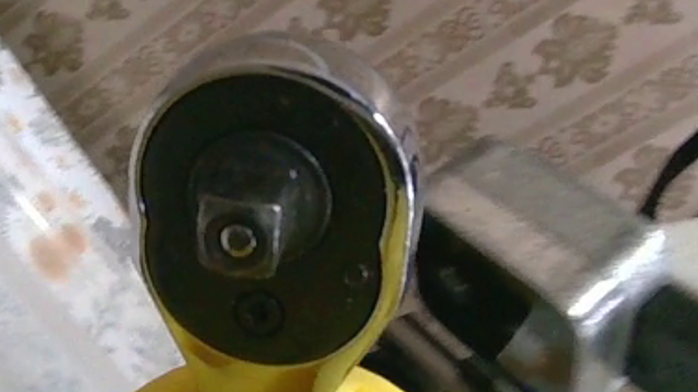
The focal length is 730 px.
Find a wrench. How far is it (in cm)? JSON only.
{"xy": [275, 190], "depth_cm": 6.1}
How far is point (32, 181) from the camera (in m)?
0.618
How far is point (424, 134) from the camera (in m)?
0.679
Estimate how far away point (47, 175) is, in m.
0.640
